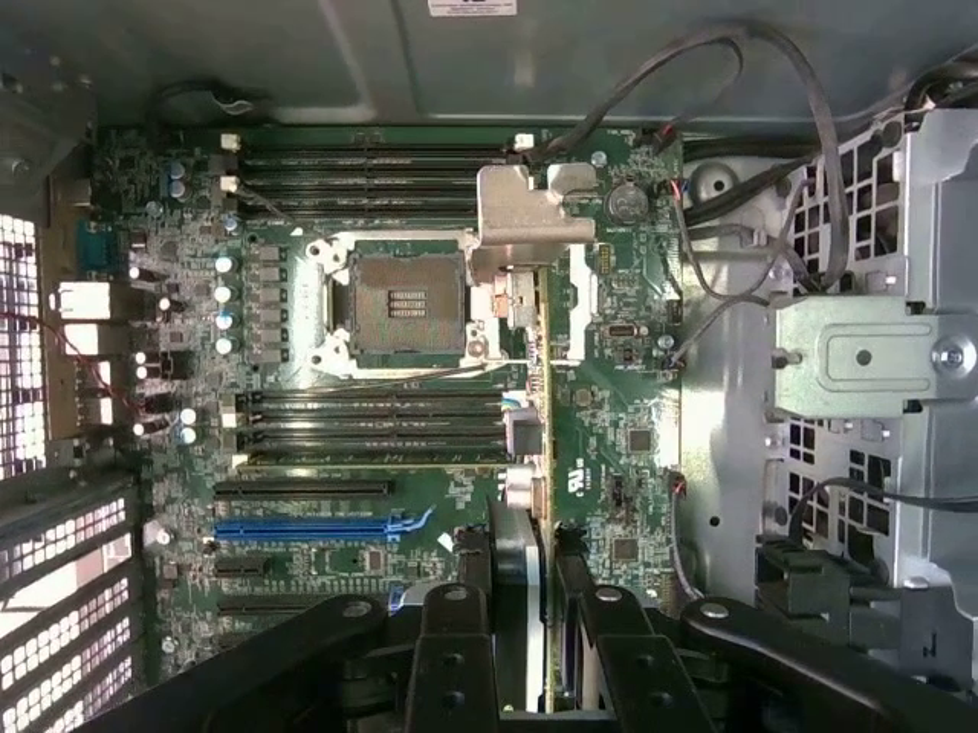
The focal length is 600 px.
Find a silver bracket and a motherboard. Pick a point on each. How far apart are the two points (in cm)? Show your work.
Silver bracket: at (850, 358), depth ~ 23.6 cm
Motherboard: at (355, 385), depth ~ 31.0 cm
Offset across the image ~ 21.2 cm
Depth offset = 31.0 - 23.6 = 7.4 cm
Total distance = sqrt(offset across the image**2 + depth offset**2) = sqrt(21.2**2 + 7.4**2) = 22.5 cm
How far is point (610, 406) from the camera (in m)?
0.316
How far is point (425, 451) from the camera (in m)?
0.313
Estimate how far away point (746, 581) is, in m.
0.335
